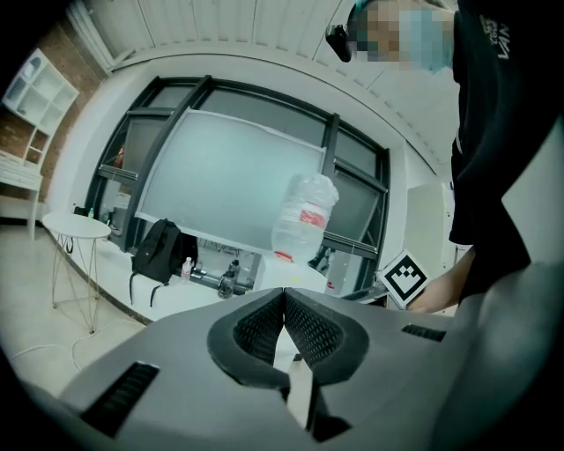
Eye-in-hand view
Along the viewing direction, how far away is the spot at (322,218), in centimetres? About 68.6 cm
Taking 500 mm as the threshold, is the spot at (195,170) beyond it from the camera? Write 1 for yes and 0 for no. 1
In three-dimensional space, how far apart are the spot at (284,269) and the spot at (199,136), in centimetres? About 159.4 cm
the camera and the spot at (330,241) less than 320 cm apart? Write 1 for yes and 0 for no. 1
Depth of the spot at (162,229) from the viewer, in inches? About 35.8 in
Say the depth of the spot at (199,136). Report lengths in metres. About 1.156 m
